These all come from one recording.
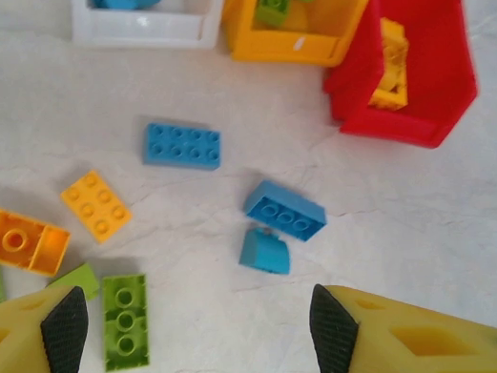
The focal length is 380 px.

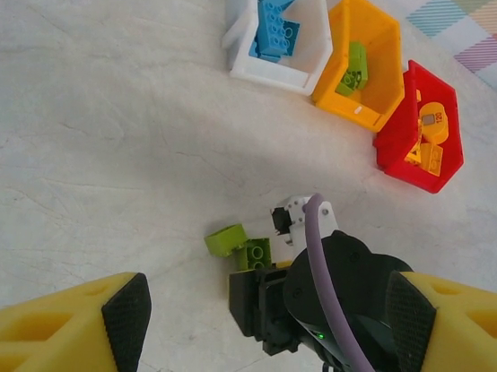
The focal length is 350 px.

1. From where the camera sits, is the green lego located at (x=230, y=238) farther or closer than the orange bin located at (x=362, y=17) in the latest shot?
closer
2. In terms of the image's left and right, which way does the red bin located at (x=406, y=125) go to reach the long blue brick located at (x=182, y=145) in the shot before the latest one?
left
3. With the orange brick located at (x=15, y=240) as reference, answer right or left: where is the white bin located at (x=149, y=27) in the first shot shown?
right
